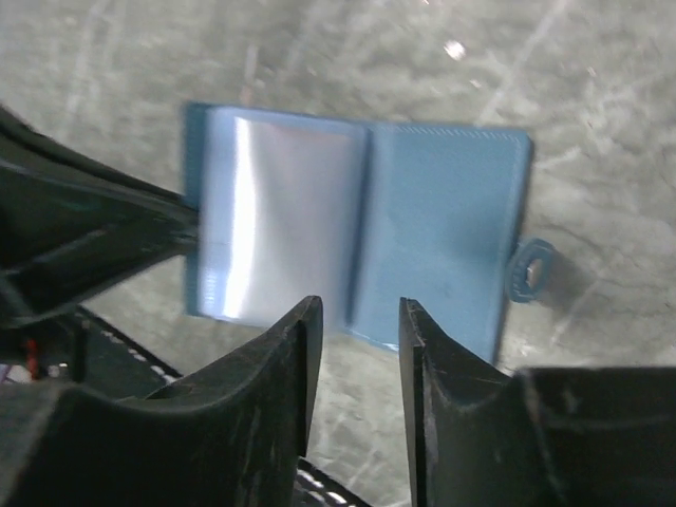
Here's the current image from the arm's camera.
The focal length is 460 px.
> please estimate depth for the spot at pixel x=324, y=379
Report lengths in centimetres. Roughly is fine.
25 cm
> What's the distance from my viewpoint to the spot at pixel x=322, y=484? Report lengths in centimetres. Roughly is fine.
25 cm
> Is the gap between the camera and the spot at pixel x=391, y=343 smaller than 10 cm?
no
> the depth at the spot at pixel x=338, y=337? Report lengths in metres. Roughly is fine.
0.24 m
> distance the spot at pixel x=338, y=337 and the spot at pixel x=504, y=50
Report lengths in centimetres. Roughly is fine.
15 cm
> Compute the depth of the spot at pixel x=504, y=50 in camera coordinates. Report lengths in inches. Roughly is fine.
7 in
